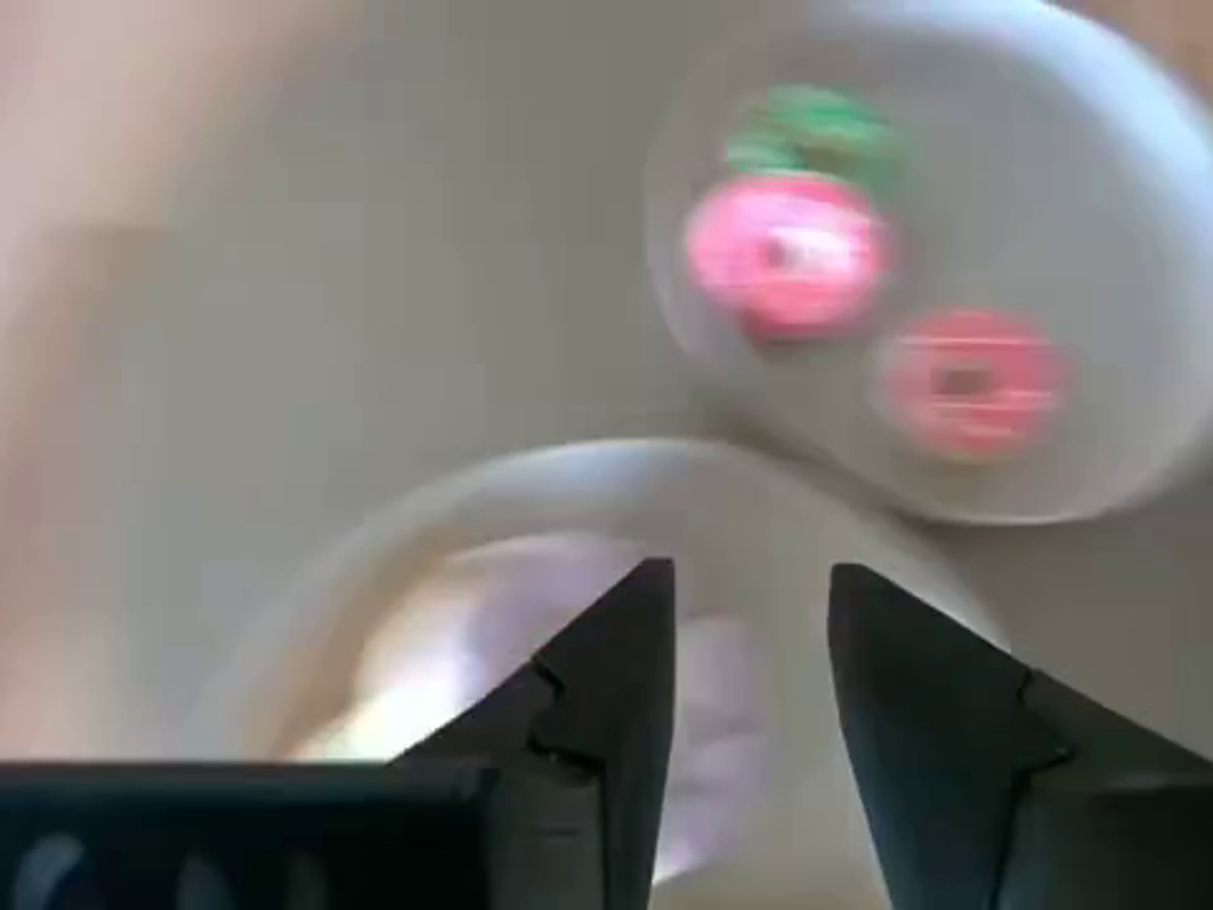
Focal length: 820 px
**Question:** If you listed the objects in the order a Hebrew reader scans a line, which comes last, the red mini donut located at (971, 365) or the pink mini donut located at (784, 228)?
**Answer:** the pink mini donut

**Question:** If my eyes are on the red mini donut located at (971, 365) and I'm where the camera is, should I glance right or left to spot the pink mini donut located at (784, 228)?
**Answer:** left

